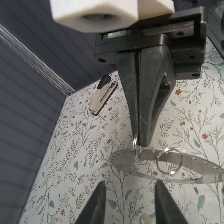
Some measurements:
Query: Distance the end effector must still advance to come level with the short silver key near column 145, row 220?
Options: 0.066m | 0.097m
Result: 0.097m
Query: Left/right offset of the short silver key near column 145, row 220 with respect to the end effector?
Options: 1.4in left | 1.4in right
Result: 1.4in right
